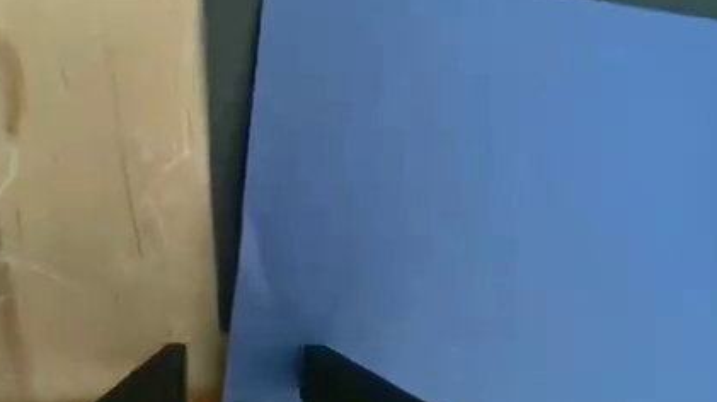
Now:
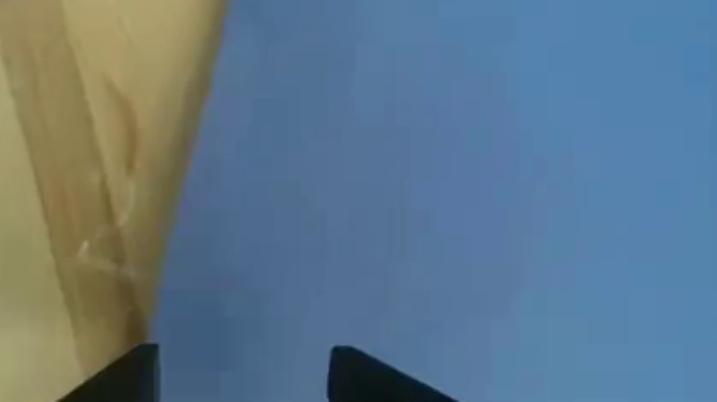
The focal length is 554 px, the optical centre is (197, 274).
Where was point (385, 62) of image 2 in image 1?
[331, 40]
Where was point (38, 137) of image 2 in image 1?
out of view
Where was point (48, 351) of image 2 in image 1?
out of view
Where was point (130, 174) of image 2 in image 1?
[11, 140]
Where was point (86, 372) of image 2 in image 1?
out of view
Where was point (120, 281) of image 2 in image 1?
out of view
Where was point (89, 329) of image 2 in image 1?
out of view
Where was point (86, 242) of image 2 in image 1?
out of view
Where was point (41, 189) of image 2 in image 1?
out of view
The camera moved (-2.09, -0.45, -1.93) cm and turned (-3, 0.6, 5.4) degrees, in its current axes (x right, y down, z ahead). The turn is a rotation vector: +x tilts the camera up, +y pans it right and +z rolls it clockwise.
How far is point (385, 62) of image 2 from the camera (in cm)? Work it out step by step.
Match in image 1: (331, 40)
Lens distortion: small
With the camera's turn undone = (331, 40) rotated by (3, -0.6, -5.4) degrees = (304, -6)
Disparity in x = 304 - 385 = -81 px
Pixels from centre = 304 - 197 = 107 px
Depth = (focal length * move right - pixels from centre * move ahead) / disparity = (554 * (-2.09) - 107 * (-1.93)) / (-81) = (-1157.86 - (-206.51)) / (-81) = -951.35 / (-81) = 11.7 cm
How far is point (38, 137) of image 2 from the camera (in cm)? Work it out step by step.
Match in image 1: out of view, so can't triangulate
Estimated depth ~ 10.4 cm
